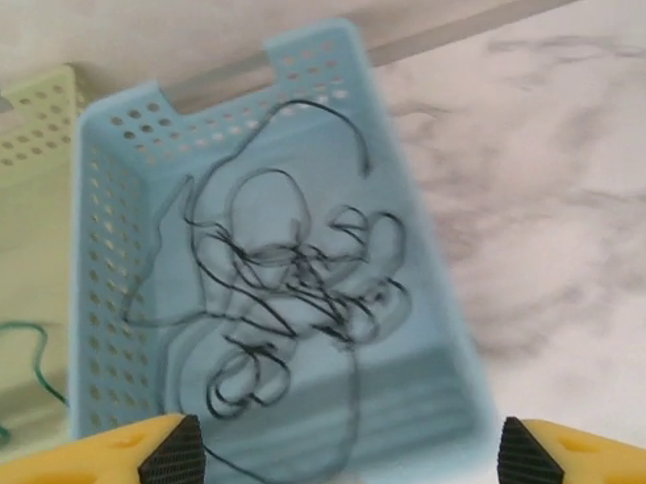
How far is the blue basket located at (104, 253) from me, looking through this camera (cm)? Leave out the unit.
Answer:
35.2
Checking: how far is the spot at pixel (3, 172) from the blue basket located at (104, 253) (cm)? Leave out the unit.
Answer:
19.9
Tell me the distance between the camera and the spot at pixel (457, 283). Give it in cm. Leave out the unit.
Answer:
33.8
